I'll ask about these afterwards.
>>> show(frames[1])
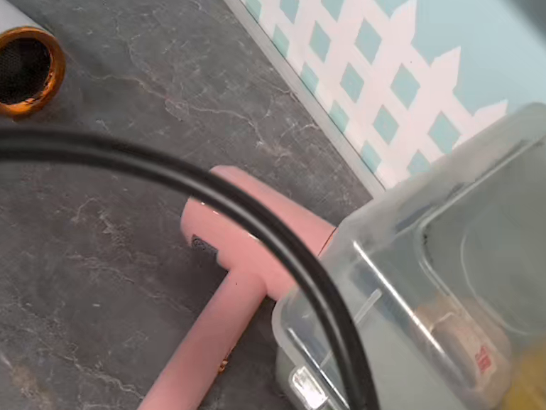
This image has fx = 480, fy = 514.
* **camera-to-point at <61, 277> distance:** 0.41 meters
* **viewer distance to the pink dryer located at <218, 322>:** 0.36 meters
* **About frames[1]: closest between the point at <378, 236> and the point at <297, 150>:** the point at <378, 236>
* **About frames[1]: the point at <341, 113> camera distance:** 0.56 meters
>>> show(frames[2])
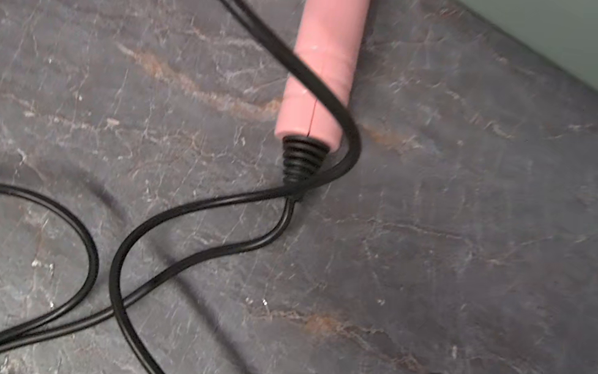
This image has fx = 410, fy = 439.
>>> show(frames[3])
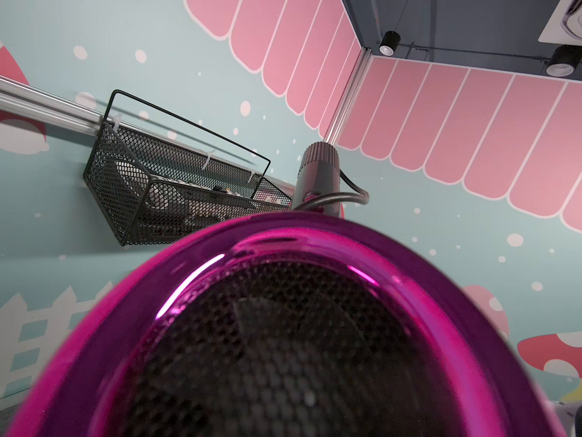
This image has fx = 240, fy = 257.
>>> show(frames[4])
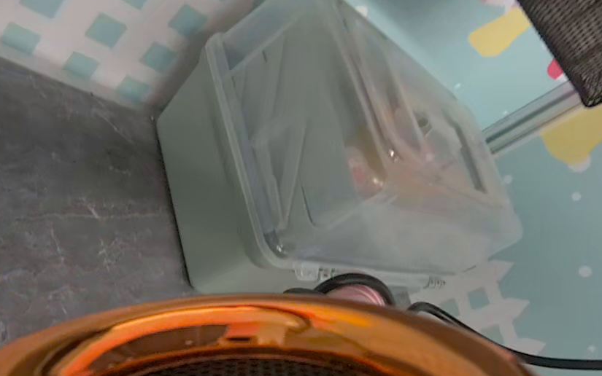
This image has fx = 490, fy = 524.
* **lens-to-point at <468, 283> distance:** 0.84 meters
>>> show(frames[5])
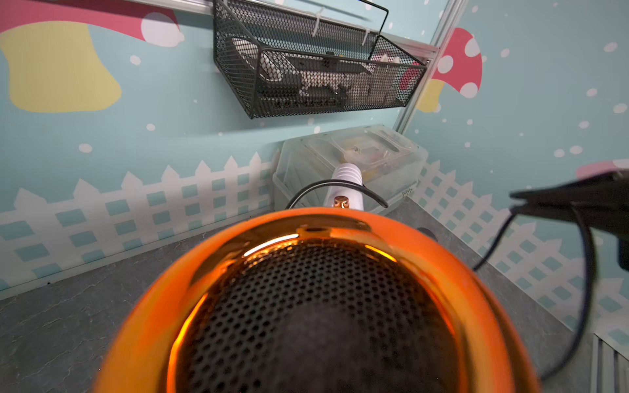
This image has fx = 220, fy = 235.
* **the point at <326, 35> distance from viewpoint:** 0.43 meters
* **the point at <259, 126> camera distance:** 0.50 meters
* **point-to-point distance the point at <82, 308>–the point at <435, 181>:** 0.95 meters
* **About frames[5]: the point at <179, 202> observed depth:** 0.48 meters
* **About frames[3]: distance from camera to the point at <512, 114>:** 0.65 meters
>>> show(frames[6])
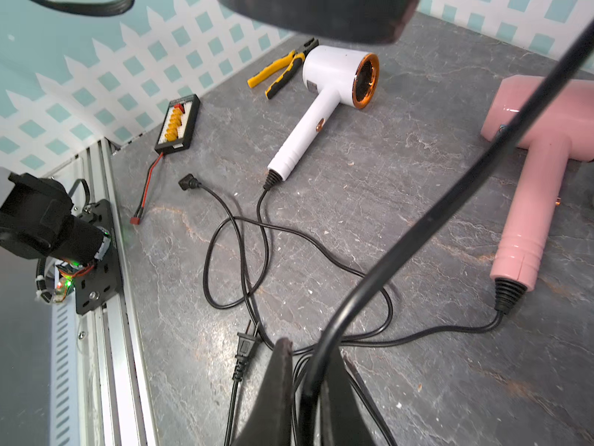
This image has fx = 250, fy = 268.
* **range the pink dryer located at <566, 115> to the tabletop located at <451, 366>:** 0.27 meters
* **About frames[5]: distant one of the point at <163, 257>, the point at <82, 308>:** the point at <163, 257>
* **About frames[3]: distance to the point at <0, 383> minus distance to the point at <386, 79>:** -0.44 meters
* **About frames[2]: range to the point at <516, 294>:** 0.22 meters
